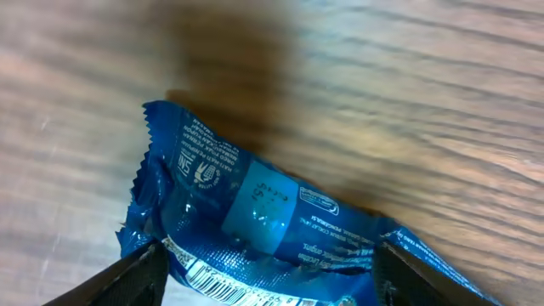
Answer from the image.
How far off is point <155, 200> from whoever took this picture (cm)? Its depth is about 8.7 cm.
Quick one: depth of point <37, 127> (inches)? Maybe 3.6 in.
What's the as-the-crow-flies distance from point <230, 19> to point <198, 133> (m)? It comes to 0.037 m.
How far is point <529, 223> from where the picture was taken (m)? Estimated at 0.119 m.
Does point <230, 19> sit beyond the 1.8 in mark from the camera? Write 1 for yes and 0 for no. 1
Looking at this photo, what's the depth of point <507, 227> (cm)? Roughly 11.9 cm from the viewpoint.
